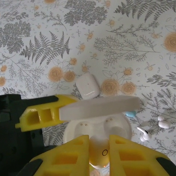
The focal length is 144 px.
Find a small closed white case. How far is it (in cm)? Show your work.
Pixel: (87, 86)
Edge pixels: (78, 91), (96, 82)
Span in pixels = sqrt((96 - 78)^2 + (91 - 82)^2) = 20 px
Physical span ≈ 4.6 cm
Depth = focal length * physical span / span in pixels = 144 * 4.6 / 20 = 33.1 cm
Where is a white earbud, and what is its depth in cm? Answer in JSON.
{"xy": [101, 152], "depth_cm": 8.7}
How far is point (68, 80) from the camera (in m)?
0.360
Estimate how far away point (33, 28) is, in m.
0.418
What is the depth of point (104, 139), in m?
0.090
